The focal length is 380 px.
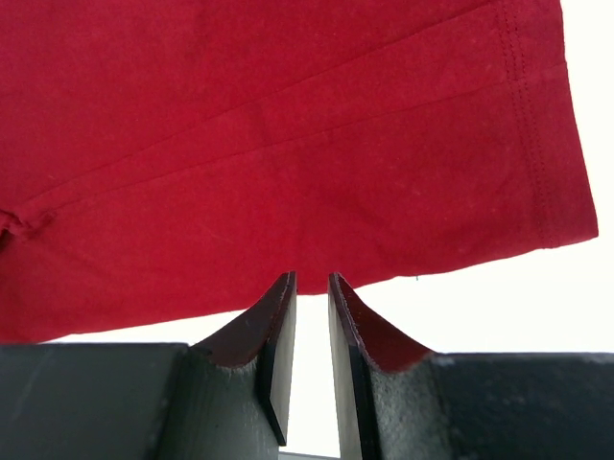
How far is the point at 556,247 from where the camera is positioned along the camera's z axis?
0.643 ft

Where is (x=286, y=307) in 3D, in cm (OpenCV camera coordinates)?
(-0.9, 2.2, 11.9)

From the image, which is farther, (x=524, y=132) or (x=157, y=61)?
(x=157, y=61)

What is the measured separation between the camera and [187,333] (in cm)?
29.8

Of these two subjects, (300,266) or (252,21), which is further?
(300,266)

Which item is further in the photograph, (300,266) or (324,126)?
(300,266)

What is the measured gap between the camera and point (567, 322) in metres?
0.224

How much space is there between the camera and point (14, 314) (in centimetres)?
33.0

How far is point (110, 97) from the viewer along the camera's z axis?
24.3 cm

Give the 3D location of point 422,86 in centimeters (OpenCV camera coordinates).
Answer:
(5.6, -7.7, 19.5)

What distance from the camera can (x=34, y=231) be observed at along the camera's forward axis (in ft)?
0.964

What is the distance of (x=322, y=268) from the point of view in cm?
24.3

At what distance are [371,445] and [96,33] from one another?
272 millimetres

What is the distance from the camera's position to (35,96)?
10.10 inches

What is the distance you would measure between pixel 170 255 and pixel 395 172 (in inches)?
6.62

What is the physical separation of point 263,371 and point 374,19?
18.2 cm

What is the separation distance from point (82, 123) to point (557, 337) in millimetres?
339

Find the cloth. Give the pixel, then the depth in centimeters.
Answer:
(288, 144), 22.3 centimeters
